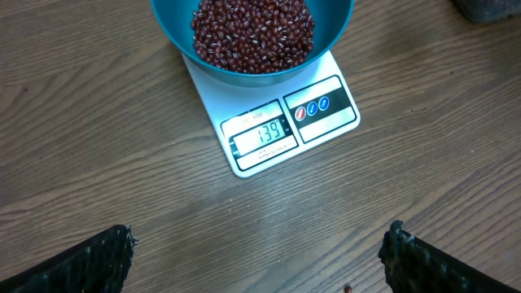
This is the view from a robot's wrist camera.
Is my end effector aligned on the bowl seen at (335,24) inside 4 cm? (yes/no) No.
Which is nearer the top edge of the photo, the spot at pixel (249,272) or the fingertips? The fingertips.
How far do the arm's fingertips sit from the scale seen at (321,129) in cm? 20.8
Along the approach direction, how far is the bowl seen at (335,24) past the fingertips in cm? 18.9
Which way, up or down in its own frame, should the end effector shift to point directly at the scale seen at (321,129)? down
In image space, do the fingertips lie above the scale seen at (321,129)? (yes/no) No.
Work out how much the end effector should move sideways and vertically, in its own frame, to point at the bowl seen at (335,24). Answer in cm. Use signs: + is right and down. 6.6, -6.8
